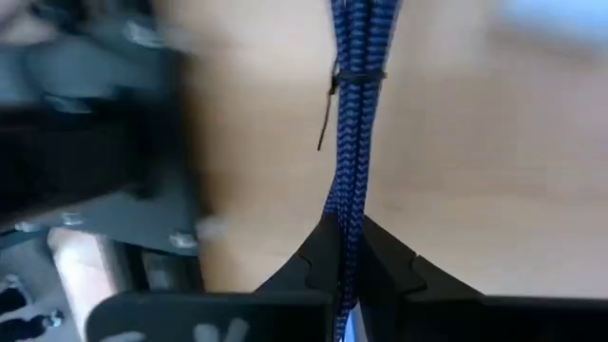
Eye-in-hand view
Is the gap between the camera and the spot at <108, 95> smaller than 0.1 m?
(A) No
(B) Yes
(A)
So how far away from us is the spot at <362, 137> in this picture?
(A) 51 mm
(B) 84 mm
(B)
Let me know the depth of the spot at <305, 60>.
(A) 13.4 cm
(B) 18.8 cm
(A)
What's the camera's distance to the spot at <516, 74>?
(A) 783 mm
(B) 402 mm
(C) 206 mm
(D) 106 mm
(D)
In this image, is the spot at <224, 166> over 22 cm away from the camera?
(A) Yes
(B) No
(B)
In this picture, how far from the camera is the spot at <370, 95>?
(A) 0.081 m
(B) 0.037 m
(A)
